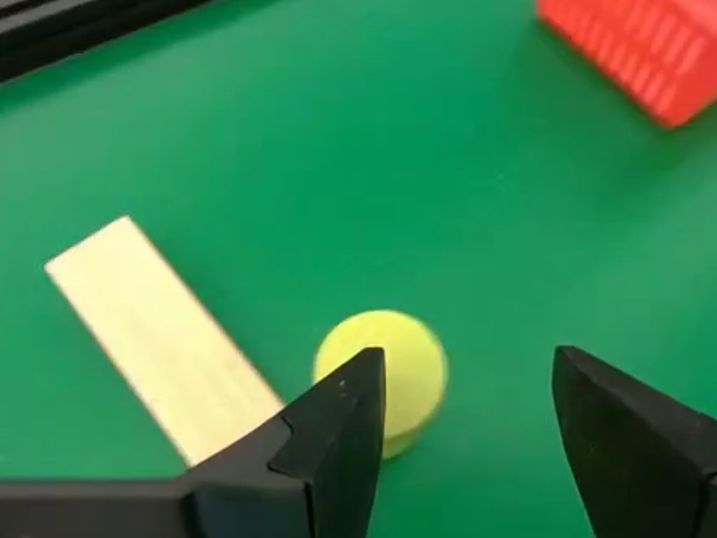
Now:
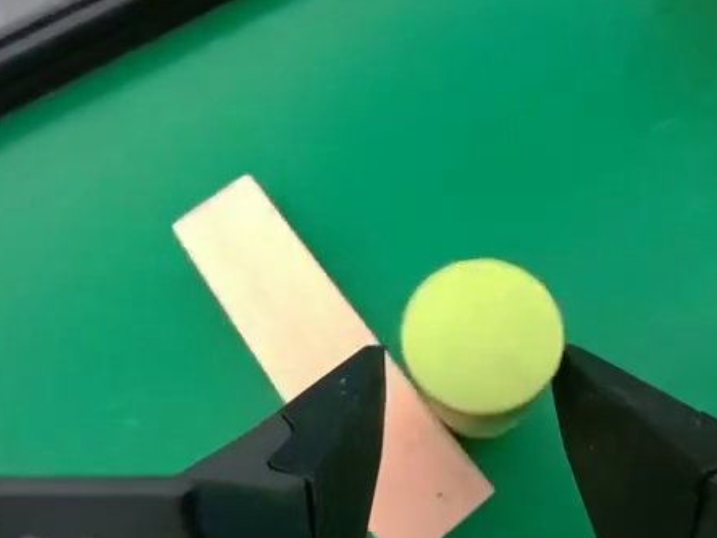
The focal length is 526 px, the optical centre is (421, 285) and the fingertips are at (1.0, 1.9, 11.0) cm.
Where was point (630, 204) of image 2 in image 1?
[480, 246]
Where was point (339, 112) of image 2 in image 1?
[214, 158]
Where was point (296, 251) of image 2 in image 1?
[174, 290]
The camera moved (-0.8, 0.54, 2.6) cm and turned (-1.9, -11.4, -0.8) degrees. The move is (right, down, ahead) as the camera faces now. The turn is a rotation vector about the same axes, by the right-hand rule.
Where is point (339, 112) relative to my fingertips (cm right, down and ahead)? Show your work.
Match in image 1: (214, 158)
Lens distortion: small
With the camera's turn undone = (214, 158) rotated by (1.9, 11.4, 0.8) degrees = (328, 145)
Parallax in y = 145 - 112 = 33 px
Pixels from centre = 145 - 285 = -140 px
Depth = (focal length * move down - pixels from centre * move ahead) / parallax = (526 * 0.54 - (-140) * 2.6) / 33 = (284.04 - (-364)) / 33 = 648.04 / 33 = 19.6 cm
Right of the camera = (x - centre x) * depth / focal length = (339 - 421) * 19.6 / 526 = -3.1 cm
Down from the camera = (y - centre y) * depth / focal length = (112 - 285) * 19.6 / 526 = -6.4 cm
From the fingertips = (right, down, depth) - fingertips = (-3.1, -6.4, 19.6) - (1.0, 1.9, 11.0) = (-4.1, -8.3, 8.6) cm
Between the fingers? no
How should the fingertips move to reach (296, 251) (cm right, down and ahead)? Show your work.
Match in image 1: (174, 290)
Lens distortion: small
With the camera's turn undone = (174, 290) rotated by (1.9, 11.4, 0.8) degrees = (292, 270)
Parallax in y = 270 - 251 = 19 px
Pixels from centre = 270 - 285 = -15 px
Depth = (focal length * move down - pixels from centre * move ahead) / parallax = (526 * 0.54 - (-15) * 2.6) / 19 = (284.04 - (-39)) / 19 = 323.04 / 19 = 17.0 cm
Right of the camera = (x - centre x) * depth / focal length = (296 - 421) * 17.0 / 526 = -4.0 cm
Down from the camera = (y - centre y) * depth / focal length = (251 - 285) * 17.0 / 526 = -1.1 cm
From the fingertips = (right, down, depth) - fingertips = (-4.0, -1.1, 17.0) - (1.0, 1.9, 11.0) = (-5.0, -3.0, 6.0) cm
Between the fingers? no
